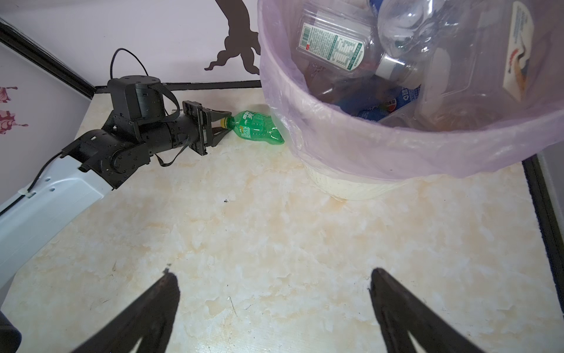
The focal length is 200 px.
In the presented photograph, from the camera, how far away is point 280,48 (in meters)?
0.169

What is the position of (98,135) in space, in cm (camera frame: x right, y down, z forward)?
(-26.6, -4.5, 30.0)

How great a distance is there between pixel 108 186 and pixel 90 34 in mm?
459

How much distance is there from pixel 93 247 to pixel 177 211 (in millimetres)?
225

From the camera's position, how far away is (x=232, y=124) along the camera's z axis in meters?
0.464

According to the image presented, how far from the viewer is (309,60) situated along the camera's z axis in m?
0.257

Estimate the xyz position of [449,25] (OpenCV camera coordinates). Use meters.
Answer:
(0.160, -0.121, 0.179)

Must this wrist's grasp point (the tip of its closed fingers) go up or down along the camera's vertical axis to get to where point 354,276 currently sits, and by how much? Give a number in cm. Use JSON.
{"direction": "down", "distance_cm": 13.5}

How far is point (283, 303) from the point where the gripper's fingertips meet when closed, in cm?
32.9

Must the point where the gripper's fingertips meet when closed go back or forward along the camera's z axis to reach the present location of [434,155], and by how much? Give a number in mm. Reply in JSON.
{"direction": "forward", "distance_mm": 27}

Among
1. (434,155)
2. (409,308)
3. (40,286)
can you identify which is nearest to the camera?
(409,308)

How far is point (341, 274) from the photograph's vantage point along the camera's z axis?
0.362m

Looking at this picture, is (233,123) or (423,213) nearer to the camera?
(423,213)

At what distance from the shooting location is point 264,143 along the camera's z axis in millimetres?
477

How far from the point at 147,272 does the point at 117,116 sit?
12.49 inches

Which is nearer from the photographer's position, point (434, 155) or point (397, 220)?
point (434, 155)

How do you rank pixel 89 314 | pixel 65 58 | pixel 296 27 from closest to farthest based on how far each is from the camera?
pixel 296 27 → pixel 89 314 → pixel 65 58

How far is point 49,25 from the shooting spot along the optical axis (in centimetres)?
48.8

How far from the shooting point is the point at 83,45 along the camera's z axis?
53.1cm

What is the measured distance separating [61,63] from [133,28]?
326mm

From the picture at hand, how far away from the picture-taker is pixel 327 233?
0.388 m

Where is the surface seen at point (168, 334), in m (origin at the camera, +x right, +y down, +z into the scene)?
(-0.046, 0.068, 0.086)

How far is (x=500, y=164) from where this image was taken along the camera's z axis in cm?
12.9

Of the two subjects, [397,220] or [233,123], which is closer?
[397,220]

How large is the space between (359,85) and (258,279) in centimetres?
36.1

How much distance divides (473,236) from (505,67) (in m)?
0.319

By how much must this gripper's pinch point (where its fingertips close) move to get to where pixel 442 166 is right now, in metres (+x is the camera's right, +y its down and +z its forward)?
(0.115, -0.051, 0.039)
